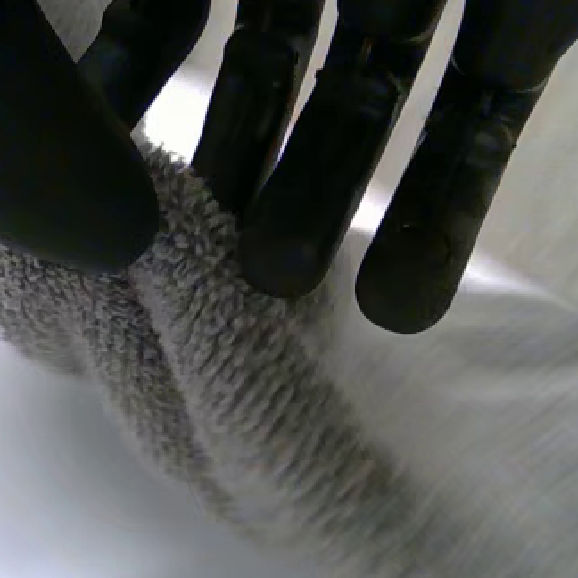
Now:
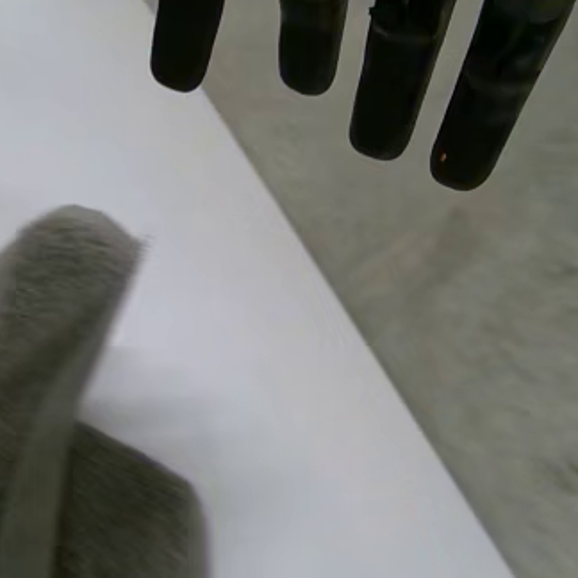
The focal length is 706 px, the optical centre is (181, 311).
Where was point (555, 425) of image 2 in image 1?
out of view
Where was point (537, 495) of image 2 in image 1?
out of view
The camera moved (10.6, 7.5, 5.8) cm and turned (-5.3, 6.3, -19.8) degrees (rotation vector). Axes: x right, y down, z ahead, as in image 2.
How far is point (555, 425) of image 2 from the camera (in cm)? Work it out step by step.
Match in image 1: out of view, so can't triangulate
Depth by eye: about 48.0 cm
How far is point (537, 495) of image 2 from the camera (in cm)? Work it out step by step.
Match in image 1: out of view, so can't triangulate
Depth by eye: about 48.5 cm
